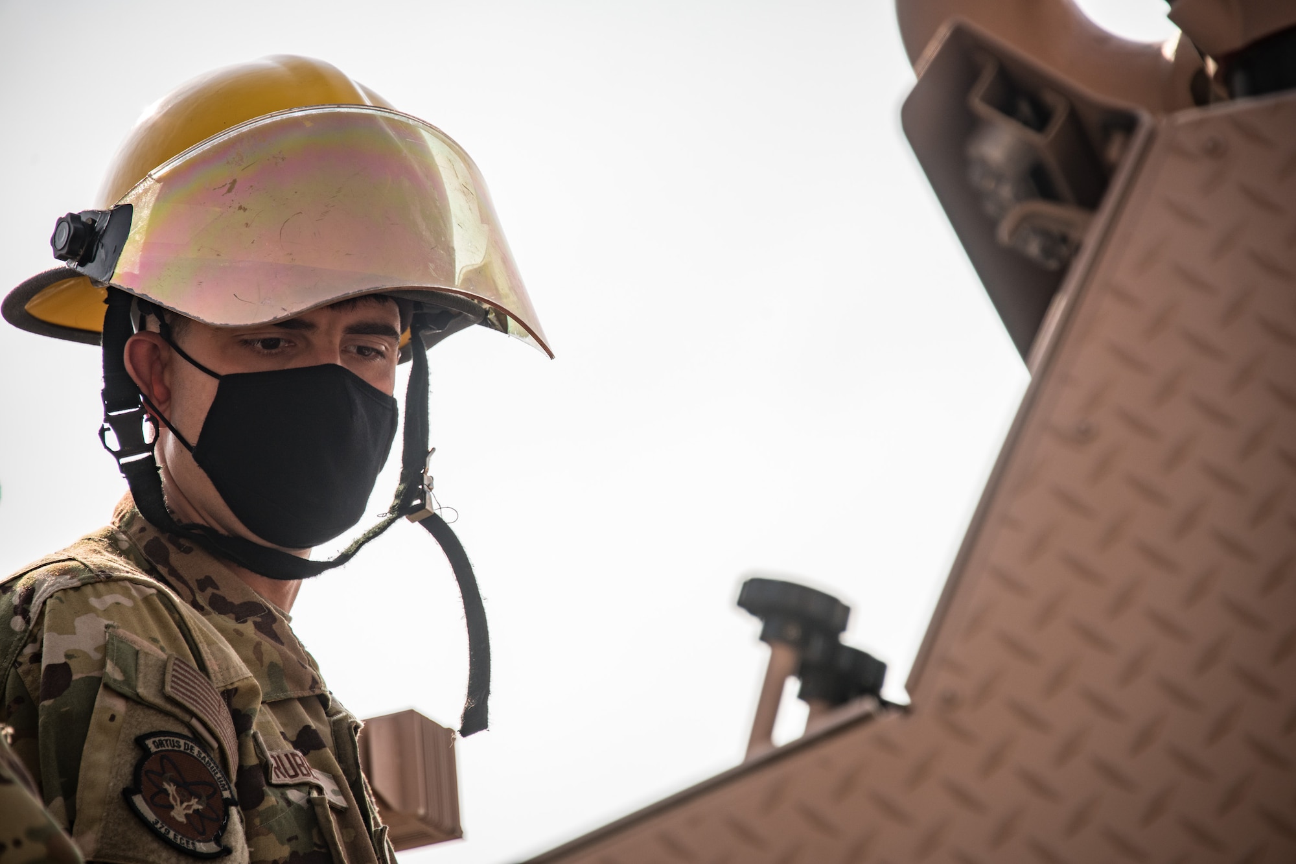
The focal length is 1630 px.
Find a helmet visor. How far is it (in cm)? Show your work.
Position in the image: (317, 222)
Edge pixels: (131, 222), (496, 222)
Size in the image = 496 - 131 = 365 px
Real size: about 26.5 cm
Distance = focal length * real size / size in the image = 1630 * 26.5 / 365 = 118.3 cm
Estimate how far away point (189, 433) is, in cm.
113.2
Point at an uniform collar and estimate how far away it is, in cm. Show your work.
Position in the image: (224, 606)
Edge pixels: (118, 507), (317, 694)
Size in the image = sqrt((317 - 118)^2 + (694 - 507)^2) = 273 px
Real size: about 18.2 cm
Distance = focal length * real size / size in the image = 1630 * 18.2 / 273 = 108.7 cm
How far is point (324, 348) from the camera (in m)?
1.166
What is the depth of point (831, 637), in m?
0.796
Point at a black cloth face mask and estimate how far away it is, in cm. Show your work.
Position in the image: (293, 448)
Edge pixels: (153, 411), (383, 461)
Size in the image = sqrt((383 - 153)^2 + (461 - 411)^2) = 235 px
Real size: about 16.4 cm
Distance = focal length * real size / size in the image = 1630 * 16.4 / 235 = 113.8 cm
